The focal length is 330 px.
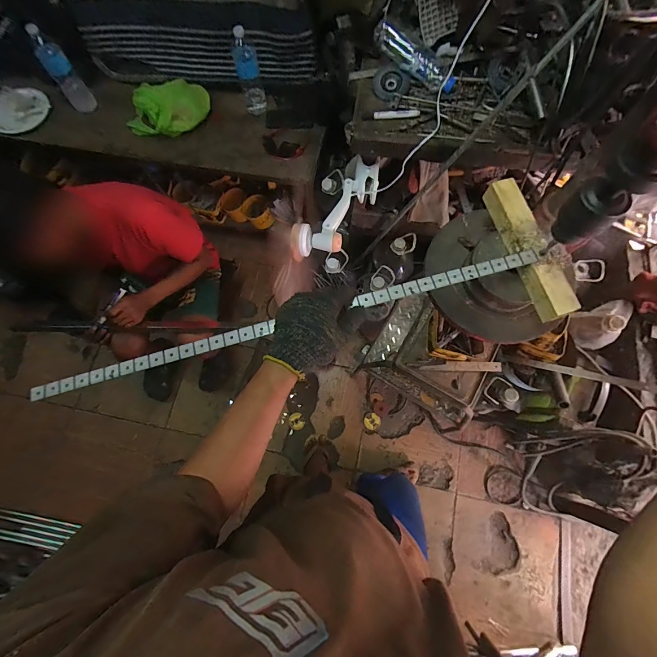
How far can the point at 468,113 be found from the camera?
799mm

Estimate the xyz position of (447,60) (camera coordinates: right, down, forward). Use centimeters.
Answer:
(28.3, -63.9, 78.1)

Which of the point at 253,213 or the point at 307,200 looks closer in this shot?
the point at 307,200

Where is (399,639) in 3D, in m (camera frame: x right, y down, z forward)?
(0.052, 0.227, 0.240)

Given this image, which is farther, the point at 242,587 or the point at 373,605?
the point at 373,605

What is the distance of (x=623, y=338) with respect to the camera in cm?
98.9

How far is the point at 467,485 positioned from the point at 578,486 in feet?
1.161

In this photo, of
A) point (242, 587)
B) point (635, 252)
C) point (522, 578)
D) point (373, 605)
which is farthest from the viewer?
point (522, 578)

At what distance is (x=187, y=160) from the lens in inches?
48.62

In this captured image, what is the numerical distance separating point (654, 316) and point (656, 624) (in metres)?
0.977

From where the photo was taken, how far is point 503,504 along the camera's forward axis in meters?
1.231

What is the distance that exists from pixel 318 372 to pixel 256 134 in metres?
0.956

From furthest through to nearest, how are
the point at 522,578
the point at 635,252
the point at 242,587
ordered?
the point at 522,578, the point at 635,252, the point at 242,587

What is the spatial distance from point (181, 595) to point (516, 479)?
1.406m

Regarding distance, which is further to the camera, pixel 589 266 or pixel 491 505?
pixel 491 505

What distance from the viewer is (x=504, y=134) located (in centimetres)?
81.7

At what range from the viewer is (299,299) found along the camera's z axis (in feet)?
1.419

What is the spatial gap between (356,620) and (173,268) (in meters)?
1.091

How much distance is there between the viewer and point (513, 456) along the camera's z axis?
130.3cm

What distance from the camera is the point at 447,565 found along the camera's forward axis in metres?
1.182

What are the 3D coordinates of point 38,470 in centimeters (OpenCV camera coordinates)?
(-101.0, 49.4, 114.1)

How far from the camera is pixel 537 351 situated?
96.3 cm

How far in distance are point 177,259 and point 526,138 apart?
1043mm
